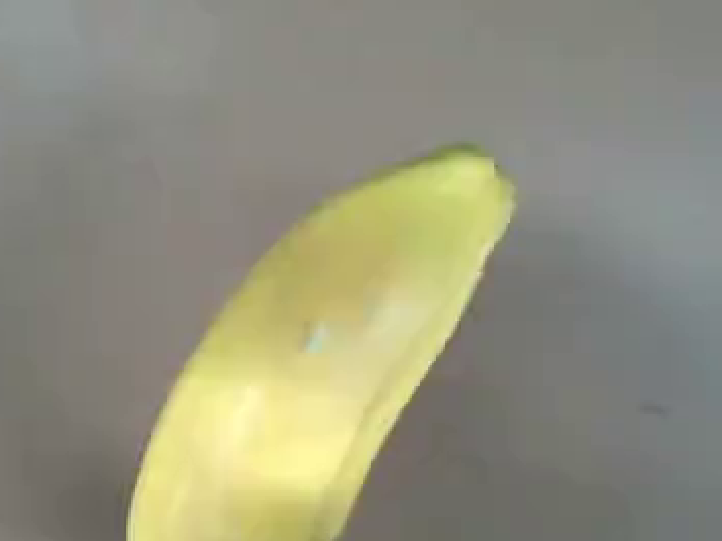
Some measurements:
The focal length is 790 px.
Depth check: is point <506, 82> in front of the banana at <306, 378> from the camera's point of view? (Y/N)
N
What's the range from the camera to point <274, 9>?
Estimated at 10.0 in.
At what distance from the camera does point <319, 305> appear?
The camera is 5.1 in from point <319, 305>.
